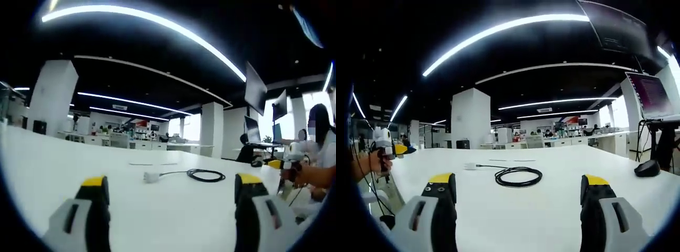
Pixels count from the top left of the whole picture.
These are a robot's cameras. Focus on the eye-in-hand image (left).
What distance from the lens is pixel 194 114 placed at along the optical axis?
616.1 centimetres

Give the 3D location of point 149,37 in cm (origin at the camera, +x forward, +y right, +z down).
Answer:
(172.6, -43.4, -182.7)

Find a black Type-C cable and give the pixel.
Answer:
(206, 175)

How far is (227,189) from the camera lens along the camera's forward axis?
0.286m

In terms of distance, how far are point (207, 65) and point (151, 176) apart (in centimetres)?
305.4

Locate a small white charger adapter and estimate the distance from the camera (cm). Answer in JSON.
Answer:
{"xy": [151, 177], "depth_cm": 35.3}

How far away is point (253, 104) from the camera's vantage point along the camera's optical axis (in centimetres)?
76.3

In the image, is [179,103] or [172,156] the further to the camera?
[179,103]

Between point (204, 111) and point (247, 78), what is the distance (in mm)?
4437

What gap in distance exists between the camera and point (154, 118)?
6.511m

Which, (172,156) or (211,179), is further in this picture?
(172,156)

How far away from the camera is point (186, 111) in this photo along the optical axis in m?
6.111

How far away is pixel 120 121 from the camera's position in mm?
6187

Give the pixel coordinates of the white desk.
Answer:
[63,167]

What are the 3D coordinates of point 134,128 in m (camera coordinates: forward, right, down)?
(6.082, -1.996, 0.158)

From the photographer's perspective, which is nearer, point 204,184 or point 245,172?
point 204,184

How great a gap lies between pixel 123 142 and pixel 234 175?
2025 mm

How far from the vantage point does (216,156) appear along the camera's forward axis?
431.2 centimetres

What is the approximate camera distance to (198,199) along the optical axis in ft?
0.785

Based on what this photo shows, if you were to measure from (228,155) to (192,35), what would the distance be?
16.122ft
